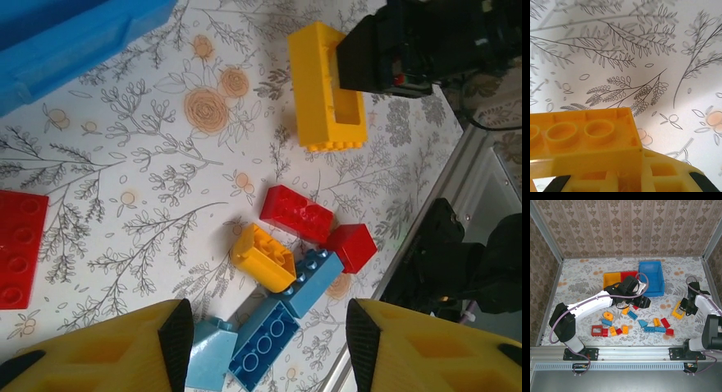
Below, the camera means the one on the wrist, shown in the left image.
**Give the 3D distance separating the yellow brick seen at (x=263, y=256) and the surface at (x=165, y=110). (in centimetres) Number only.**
13.5

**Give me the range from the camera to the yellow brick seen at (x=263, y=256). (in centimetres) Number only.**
23.7

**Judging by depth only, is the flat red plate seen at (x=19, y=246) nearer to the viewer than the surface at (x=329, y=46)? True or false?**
True.

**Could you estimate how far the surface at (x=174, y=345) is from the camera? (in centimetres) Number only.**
7.8

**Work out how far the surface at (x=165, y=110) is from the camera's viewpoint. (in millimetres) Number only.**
249

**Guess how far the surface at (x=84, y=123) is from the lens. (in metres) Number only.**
0.218

